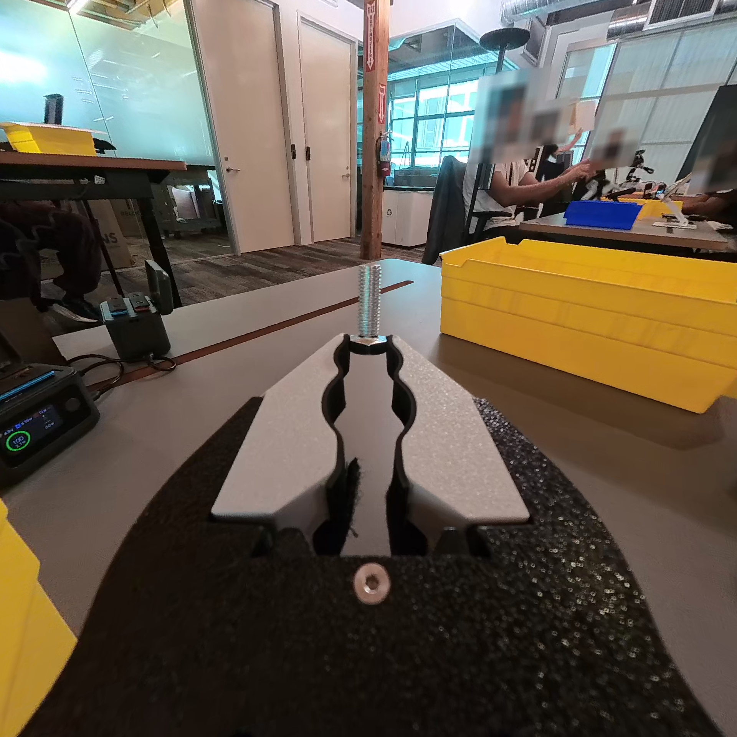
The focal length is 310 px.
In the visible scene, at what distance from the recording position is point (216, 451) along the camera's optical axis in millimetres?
77

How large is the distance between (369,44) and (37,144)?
9.704ft

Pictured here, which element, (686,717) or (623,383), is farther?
(623,383)

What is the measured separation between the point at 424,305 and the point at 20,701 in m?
0.51

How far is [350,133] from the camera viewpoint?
4514 millimetres

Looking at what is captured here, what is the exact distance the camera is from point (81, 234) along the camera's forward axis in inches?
69.62

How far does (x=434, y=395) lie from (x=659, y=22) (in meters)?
7.01

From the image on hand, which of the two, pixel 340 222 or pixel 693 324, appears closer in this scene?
pixel 693 324

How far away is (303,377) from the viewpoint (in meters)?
0.10

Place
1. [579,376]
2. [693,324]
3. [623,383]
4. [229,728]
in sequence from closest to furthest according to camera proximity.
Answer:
1. [229,728]
2. [693,324]
3. [623,383]
4. [579,376]

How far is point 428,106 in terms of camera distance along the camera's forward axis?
4869 millimetres

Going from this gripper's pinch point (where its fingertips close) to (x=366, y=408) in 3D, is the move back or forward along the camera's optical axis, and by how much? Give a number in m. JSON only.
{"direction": "forward", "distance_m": 0.124}

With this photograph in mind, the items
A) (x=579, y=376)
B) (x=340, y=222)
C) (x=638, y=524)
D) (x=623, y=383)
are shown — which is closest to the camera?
(x=638, y=524)

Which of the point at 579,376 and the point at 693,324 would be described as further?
the point at 579,376

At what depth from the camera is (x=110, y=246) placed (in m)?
3.03

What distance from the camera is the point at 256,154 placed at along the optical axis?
3.64 metres

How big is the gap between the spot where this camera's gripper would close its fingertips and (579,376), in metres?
0.28

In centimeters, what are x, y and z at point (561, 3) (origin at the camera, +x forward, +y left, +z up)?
(367.5, -229.2, 433.6)

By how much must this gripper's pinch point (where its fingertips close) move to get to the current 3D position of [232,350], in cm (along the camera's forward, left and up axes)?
(20.9, 15.9, 0.6)

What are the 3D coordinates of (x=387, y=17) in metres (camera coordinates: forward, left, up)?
(2.768, -0.174, 3.145)

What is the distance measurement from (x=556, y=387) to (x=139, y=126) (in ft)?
13.18

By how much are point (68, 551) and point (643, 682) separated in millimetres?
237

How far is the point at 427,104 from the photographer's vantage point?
15.995 feet

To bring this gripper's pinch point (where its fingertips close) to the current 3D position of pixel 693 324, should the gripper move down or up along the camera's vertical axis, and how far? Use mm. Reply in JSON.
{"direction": "up", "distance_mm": 20}

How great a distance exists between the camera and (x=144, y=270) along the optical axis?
3.09 m

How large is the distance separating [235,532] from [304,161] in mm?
4933

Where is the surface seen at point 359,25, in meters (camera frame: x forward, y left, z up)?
(3.959, 0.116, 4.392)
